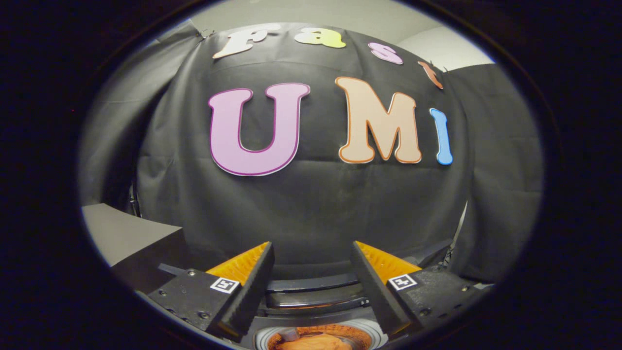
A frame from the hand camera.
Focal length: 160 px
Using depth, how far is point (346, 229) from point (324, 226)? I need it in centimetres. It comes to 6.9 cm.
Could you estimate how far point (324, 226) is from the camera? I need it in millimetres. Roughly 430 mm.
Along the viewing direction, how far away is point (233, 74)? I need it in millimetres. Somewhere near 357 mm.
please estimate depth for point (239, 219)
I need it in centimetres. I'd estimate 39.6 cm.
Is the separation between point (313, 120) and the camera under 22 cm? No
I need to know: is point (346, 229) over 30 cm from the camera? Yes
